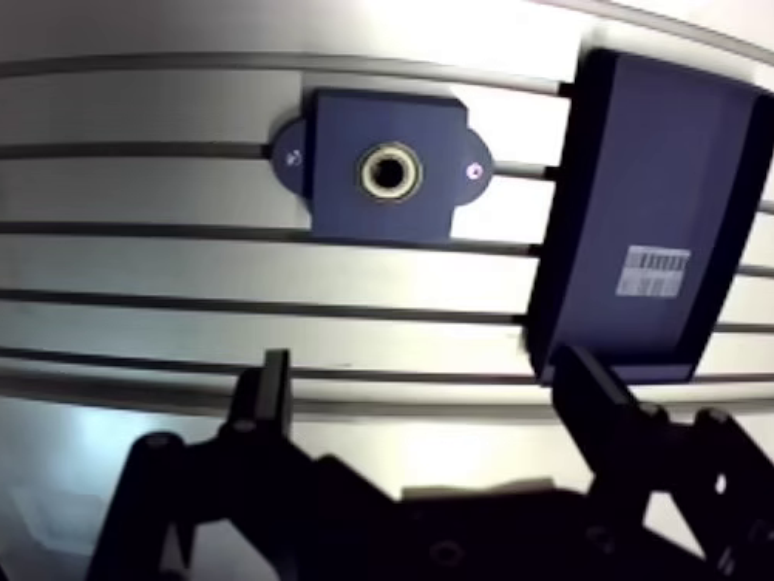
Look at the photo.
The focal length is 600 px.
The dark blue housing has a width of 0.078 m.
The shallow dark tray is at a depth of 0.299 m.
Relative to the camera, the white barcode label sits at a depth of 0.342 m.
Seen from the camera, of the slotted tabletop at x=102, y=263 and the dark blue housing the further one is the slotted tabletop.
